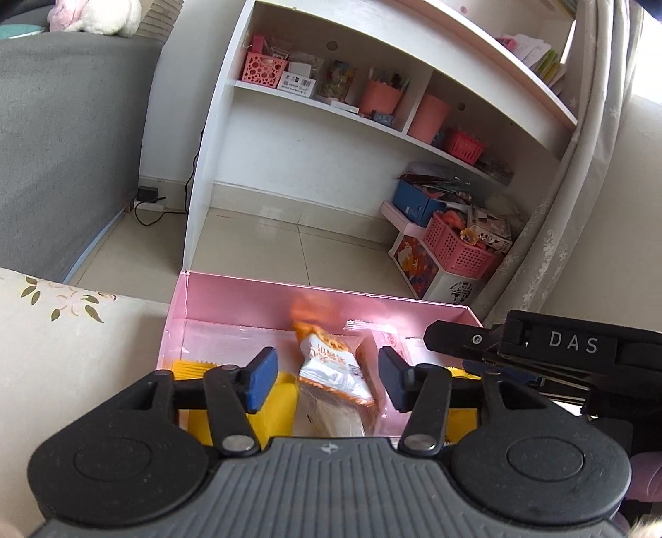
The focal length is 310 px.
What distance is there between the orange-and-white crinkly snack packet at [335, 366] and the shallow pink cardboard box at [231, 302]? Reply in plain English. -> I'd say 3 inches.
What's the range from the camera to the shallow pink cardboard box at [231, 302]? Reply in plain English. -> That's 8 inches.
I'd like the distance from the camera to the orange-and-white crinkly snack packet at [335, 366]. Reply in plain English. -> Close to 8 inches.
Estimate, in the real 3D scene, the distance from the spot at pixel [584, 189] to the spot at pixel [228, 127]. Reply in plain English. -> Around 41 inches, point to point.
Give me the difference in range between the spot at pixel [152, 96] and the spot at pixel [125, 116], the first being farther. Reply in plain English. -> About 5 inches further away.
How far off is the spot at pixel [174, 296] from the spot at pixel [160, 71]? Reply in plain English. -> It's about 34 inches.
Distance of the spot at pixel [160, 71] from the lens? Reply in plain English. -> Close to 25 inches.
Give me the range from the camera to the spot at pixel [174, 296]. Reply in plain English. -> It's about 6 inches away.
